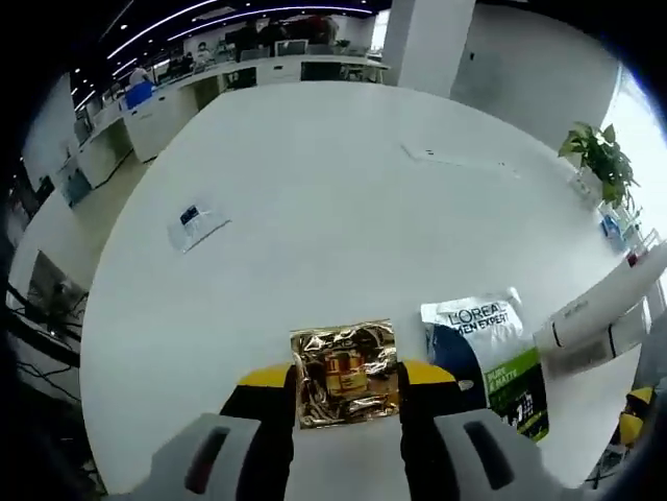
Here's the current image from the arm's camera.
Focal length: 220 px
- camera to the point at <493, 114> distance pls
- 177.6 cm
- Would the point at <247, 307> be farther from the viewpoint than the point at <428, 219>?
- No
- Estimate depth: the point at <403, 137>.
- 32.1 cm
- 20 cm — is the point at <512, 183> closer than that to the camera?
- No
